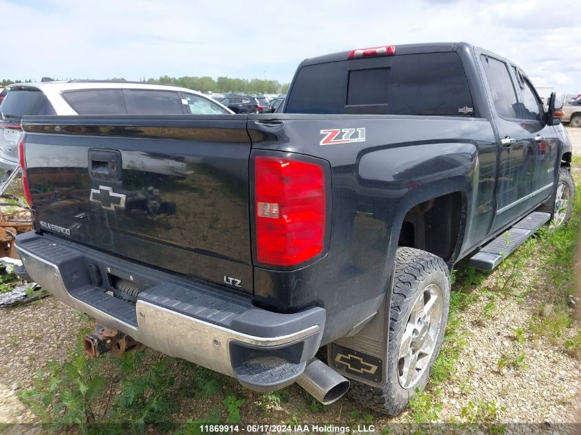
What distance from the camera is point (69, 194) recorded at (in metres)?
2.43

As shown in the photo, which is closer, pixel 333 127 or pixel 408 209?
pixel 333 127

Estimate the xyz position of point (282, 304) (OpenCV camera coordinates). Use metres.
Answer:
(-0.03, 0.34, 1.70)

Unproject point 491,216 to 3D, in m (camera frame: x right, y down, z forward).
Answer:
(1.53, -0.01, 3.27)

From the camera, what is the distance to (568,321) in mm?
3381

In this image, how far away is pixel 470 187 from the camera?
9.09ft

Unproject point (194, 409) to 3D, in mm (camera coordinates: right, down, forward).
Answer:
(-579, 1154, 2574)

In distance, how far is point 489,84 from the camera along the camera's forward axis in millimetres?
3352

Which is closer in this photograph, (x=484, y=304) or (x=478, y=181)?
(x=478, y=181)

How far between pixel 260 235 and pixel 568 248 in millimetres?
4574

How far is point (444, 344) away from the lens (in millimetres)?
3102

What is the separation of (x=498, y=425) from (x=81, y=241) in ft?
8.61

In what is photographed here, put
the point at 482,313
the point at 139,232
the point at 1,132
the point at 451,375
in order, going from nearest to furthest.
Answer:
1. the point at 139,232
2. the point at 451,375
3. the point at 482,313
4. the point at 1,132

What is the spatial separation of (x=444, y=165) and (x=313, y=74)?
6.66 feet

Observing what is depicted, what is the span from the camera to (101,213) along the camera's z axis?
2.29 meters

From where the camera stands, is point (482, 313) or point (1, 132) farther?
point (1, 132)

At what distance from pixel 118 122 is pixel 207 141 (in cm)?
60

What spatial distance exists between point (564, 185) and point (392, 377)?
4.79 m

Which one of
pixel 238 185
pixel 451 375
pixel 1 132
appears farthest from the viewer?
pixel 1 132

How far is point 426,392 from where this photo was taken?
107 inches

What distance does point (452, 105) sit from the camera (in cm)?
324

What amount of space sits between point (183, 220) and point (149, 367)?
59.9 inches

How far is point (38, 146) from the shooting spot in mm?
2600
